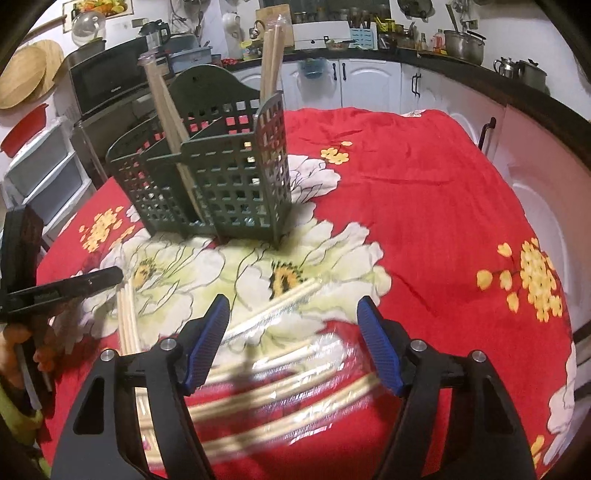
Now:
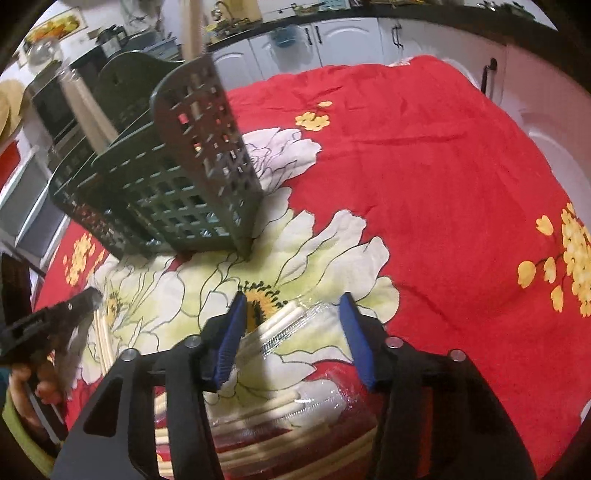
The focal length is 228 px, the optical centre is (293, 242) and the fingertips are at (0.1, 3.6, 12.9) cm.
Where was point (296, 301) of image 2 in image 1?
[315, 279]
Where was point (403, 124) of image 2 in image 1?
[405, 168]
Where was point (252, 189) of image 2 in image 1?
[286, 199]
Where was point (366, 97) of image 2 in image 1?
[380, 142]
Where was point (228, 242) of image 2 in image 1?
[266, 232]
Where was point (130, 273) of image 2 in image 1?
[167, 245]
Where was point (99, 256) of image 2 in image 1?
[127, 229]
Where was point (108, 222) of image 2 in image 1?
[160, 198]
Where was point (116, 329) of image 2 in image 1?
[146, 289]
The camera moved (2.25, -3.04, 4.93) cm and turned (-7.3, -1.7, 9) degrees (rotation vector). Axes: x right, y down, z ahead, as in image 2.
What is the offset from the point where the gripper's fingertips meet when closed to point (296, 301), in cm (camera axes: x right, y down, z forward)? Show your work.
Same point in image 1: (315, 279)
Lens distortion: small
Without the rotation = (315, 279) rotated by (7.3, 1.7, -9) degrees = (325, 245)
Shift in y = 245 - 301 = -56 px
Pixels from centre = 245 - 242 = 3 px
Depth = (focal length × move down - pixels from centre × move ahead) / shift = (228 × (-3.04) - 3 × 4.93) / (-56) = (-693.12 - 14.79) / (-56) = -707.91 / (-56) = 12.6 cm
Right of the camera = (x - centre x) × depth / focal length = (296 - 293) × 12.6 / 228 = 0.2 cm
Down from the camera = (y - centre y) × depth / focal length = (301 - 242) × 12.6 / 228 = 3.3 cm
Offset = (right, down, depth) - fingertips = (0.2, 3.3, 12.6) - (0.1, 3.6, 12.9) = (0.1, -0.3, -0.3) cm
Would the fingertips close on that exact spot? yes
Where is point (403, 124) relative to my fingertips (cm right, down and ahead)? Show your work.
Same point in image 1: (405, 168)
Lens distortion: too large to triangulate
Estimated depth ≈ 17.6 cm
Right of the camera ≈ 10.4 cm
Down from the camera ≈ -11.2 cm
Offset = (right, down, depth) - fingertips = (10.4, -11.2, 17.6) - (0.1, 3.6, 12.9) = (10.3, -14.8, 4.7) cm
Would the fingertips close on that exact spot? no
